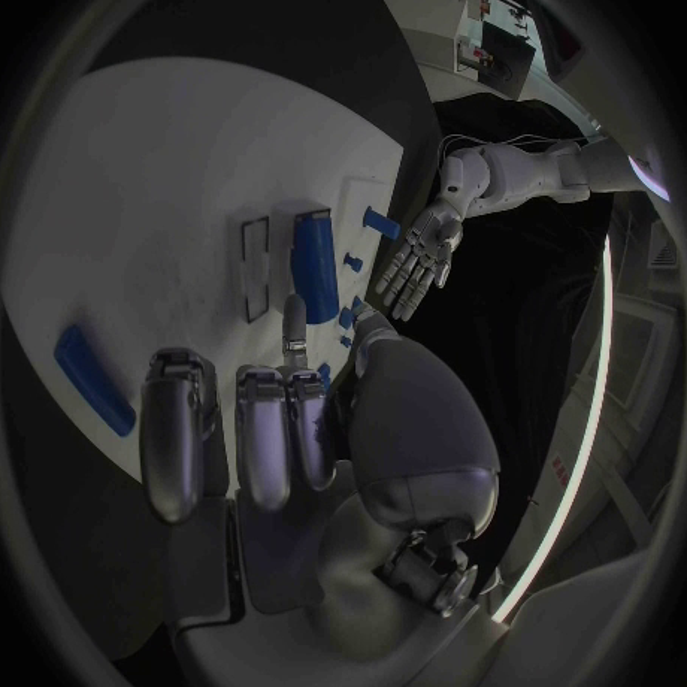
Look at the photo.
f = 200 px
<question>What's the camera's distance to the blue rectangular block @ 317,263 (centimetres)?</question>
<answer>About 12.5 cm.</answer>
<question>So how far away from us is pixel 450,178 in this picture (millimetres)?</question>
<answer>About 260 mm.</answer>
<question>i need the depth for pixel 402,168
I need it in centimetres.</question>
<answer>About 26.9 cm.</answer>
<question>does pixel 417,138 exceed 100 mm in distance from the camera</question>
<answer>Yep.</answer>
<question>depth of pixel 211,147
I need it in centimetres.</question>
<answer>About 6.1 cm.</answer>
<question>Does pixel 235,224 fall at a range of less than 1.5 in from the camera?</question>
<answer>Nope.</answer>
